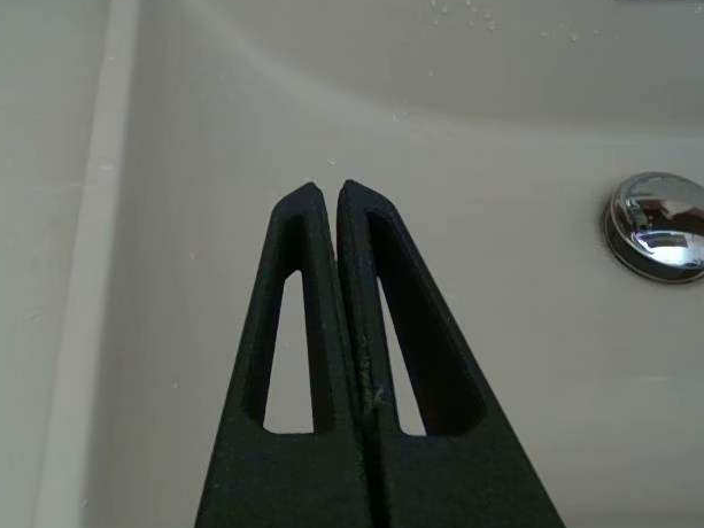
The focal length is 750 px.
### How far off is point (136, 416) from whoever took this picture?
26.8 cm

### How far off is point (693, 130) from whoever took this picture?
49.0 cm

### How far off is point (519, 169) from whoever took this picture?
47.3 cm

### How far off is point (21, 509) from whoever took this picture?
27.7 cm

